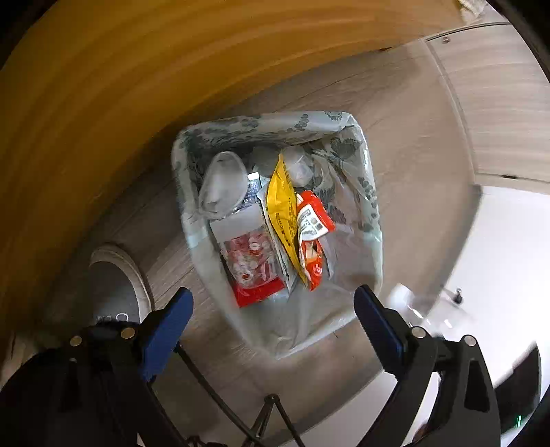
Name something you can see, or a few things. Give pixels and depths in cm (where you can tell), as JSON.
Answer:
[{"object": "yellow wrapper", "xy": [280, 203], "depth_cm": 28.0}, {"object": "lined trash bin", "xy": [193, 151]}, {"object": "clear Santa-print jar", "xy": [251, 254]}, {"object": "grey shoe", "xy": [117, 279], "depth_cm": 26.9}, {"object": "red wrapper", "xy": [313, 220], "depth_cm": 29.8}]

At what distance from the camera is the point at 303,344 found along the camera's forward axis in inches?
9.38

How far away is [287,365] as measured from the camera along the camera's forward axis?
0.487 m

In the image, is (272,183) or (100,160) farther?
(272,183)

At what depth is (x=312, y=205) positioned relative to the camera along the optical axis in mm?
297

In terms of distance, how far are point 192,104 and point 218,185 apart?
9.6cm

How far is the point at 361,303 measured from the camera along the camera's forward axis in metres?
0.101

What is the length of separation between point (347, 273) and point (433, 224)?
1.940 feet

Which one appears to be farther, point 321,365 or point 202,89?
point 321,365

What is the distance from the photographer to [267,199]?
0.271 metres

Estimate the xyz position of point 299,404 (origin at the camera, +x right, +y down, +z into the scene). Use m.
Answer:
(0.094, 0.603, 0.551)

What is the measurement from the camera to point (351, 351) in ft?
1.888

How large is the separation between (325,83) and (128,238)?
50.9 centimetres

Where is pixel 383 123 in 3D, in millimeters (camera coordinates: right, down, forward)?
(301, -293, 463)

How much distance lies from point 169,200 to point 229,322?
23.2 centimetres

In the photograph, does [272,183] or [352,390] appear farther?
[352,390]

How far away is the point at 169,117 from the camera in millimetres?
147

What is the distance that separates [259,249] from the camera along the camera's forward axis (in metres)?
0.270
